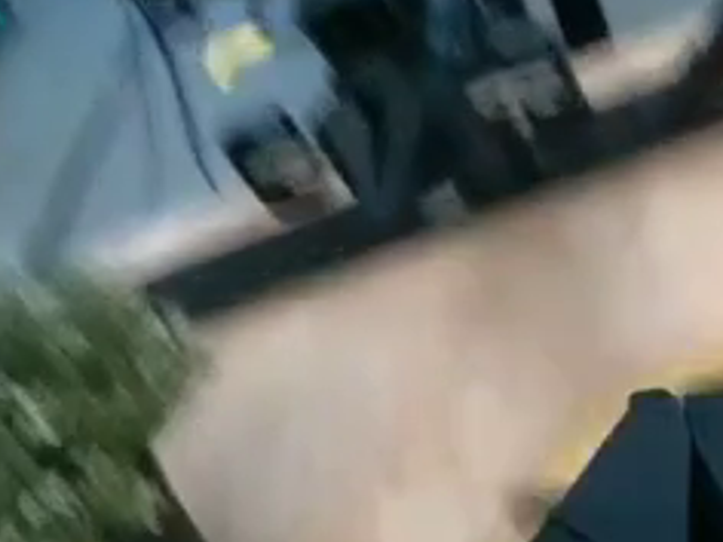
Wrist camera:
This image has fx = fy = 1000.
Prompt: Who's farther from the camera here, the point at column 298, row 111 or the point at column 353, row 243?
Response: the point at column 353, row 243

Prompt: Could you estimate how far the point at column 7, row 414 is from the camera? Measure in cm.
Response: 45.9 cm

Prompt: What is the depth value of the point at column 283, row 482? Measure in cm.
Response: 61.8 cm

